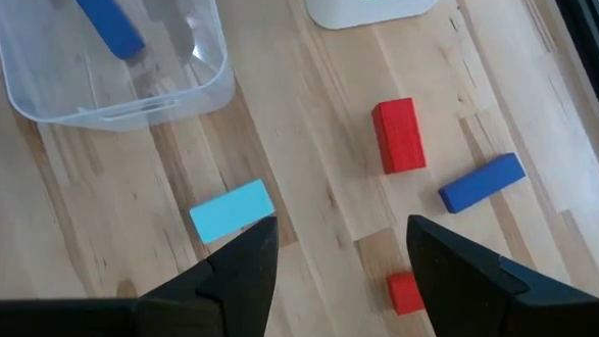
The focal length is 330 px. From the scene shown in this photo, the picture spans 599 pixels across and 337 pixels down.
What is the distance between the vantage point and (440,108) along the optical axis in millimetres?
304

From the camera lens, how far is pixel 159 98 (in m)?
0.22

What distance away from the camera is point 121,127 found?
0.28 metres

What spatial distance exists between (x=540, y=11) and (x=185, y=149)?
36.6 cm

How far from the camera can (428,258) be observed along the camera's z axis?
8.8cm

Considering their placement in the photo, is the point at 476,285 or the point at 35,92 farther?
the point at 35,92

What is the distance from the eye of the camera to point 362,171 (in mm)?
299

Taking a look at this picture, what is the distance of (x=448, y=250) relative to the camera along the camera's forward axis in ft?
0.25

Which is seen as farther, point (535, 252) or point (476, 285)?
point (535, 252)

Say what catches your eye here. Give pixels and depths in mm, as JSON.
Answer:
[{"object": "small red block", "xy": [401, 290], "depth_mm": 276}]

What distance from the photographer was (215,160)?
11.67 inches

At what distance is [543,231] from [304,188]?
0.23 metres

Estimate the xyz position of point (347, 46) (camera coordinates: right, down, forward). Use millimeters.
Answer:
(45, -114, 307)

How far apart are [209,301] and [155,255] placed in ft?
0.85

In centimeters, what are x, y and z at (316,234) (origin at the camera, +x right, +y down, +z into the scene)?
(1.6, 5.9, 29.4)

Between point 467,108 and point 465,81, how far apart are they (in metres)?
0.03

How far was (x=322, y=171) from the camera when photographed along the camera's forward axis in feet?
0.98

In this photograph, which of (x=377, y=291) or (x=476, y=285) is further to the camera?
(x=377, y=291)
